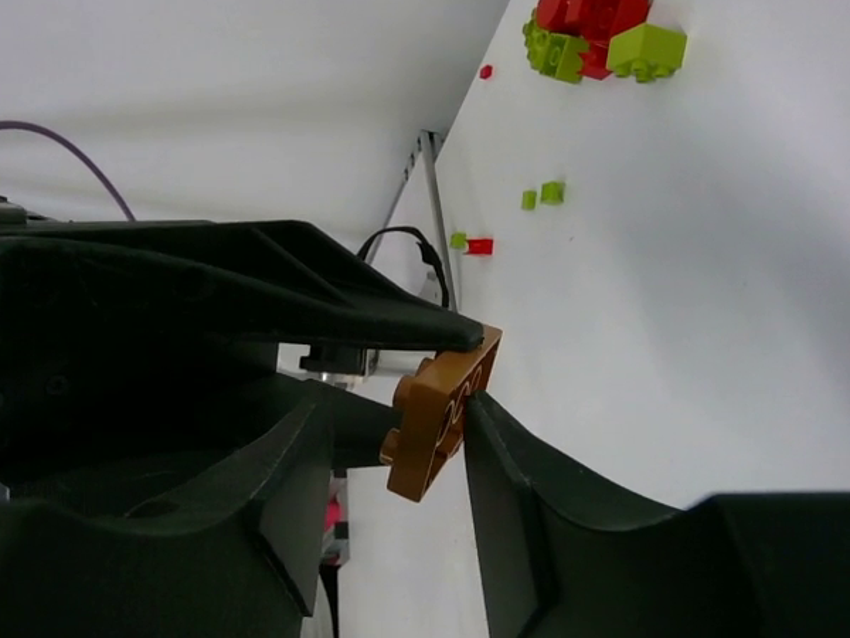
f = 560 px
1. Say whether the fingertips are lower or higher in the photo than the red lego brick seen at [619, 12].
lower
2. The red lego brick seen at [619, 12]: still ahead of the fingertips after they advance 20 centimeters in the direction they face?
yes
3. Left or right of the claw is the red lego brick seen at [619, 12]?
right
